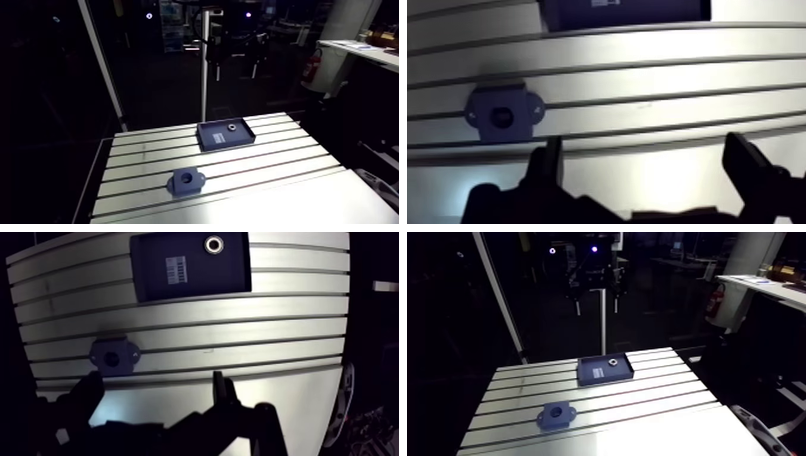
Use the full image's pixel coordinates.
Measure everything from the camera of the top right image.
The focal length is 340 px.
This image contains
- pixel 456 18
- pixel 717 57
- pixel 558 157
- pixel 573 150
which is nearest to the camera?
pixel 558 157

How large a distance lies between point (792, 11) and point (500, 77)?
447 millimetres

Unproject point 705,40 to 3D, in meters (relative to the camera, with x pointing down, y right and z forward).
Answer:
(-0.099, 0.140, 0.449)

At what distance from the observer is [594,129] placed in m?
0.487

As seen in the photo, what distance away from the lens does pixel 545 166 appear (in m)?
0.134

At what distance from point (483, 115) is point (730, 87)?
36.0 centimetres

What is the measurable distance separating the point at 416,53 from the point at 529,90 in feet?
0.583

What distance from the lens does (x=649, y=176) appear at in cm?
51.4

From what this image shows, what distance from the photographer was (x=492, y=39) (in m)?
0.428

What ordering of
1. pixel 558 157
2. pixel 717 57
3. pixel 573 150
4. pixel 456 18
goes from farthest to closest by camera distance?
pixel 573 150, pixel 717 57, pixel 456 18, pixel 558 157

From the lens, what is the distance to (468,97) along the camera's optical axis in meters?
0.452

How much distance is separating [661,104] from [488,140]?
0.829 ft

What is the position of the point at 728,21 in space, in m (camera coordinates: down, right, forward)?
(-0.126, 0.173, 0.440)

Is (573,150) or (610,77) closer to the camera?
(610,77)

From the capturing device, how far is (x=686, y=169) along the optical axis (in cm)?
51.6

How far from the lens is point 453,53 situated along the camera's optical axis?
16.67 inches

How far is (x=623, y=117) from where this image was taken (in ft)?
1.585

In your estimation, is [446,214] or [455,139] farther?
[446,214]

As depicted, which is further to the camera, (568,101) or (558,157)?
(568,101)

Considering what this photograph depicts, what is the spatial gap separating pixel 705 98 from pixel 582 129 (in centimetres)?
18.7

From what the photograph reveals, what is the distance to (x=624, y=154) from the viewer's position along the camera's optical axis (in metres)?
0.497

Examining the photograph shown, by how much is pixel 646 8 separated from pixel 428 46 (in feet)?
1.002

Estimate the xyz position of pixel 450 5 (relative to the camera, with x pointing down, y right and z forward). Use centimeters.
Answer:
(-14.2, -20.6, 39.7)
